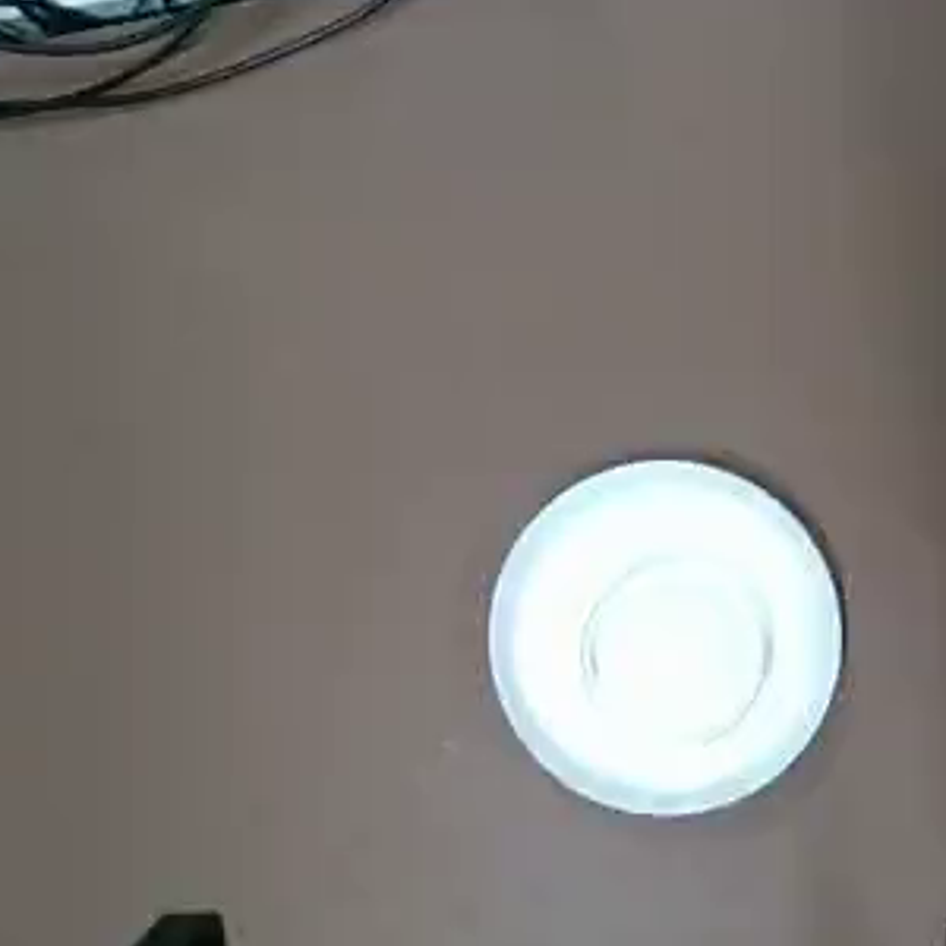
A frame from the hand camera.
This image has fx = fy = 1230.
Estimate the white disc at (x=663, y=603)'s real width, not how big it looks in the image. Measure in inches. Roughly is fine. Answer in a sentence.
In reality, the white disc at (x=663, y=603) is 7 inches wide.

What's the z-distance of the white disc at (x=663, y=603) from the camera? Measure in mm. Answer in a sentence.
The white disc at (x=663, y=603) sits 657 millimeters from the camera.

